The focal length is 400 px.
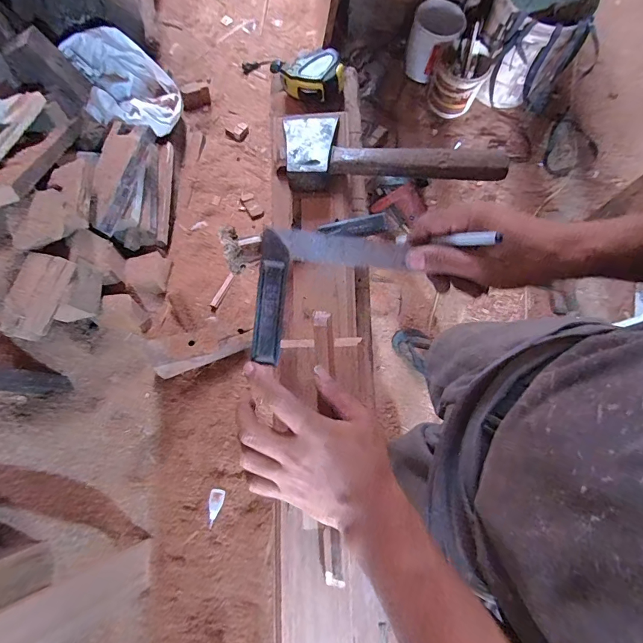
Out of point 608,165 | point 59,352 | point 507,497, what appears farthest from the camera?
point 608,165

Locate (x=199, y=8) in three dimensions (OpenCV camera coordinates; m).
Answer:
(-0.477, -1.227, 1.562)

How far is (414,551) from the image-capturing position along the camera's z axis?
320 millimetres

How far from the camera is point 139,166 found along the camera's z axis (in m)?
1.123

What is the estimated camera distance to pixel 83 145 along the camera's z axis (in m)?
1.185

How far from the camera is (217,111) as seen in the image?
150.8 cm

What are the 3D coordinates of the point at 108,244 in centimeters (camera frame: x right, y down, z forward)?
(-53.8, -19.3, 100.6)

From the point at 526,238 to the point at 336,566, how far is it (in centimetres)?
34.2

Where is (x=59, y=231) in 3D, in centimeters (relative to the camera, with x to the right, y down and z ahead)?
(-58.8, -20.2, 89.6)

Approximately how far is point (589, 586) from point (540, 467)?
0.074 meters

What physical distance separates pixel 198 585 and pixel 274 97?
1011mm

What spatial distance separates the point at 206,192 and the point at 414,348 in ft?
2.872

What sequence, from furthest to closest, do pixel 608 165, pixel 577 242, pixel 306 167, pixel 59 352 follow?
pixel 608 165, pixel 59 352, pixel 306 167, pixel 577 242

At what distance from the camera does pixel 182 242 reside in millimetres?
1246

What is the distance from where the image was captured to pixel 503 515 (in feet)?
0.921

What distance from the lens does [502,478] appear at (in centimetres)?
29.4

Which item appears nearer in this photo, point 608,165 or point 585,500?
point 585,500

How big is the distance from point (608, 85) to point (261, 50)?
4.410 feet

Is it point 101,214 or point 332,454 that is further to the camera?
point 101,214

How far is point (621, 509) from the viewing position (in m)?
0.213

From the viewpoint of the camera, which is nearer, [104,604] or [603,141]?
[104,604]

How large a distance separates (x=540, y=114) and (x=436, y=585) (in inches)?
65.18

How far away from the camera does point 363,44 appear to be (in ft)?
4.610
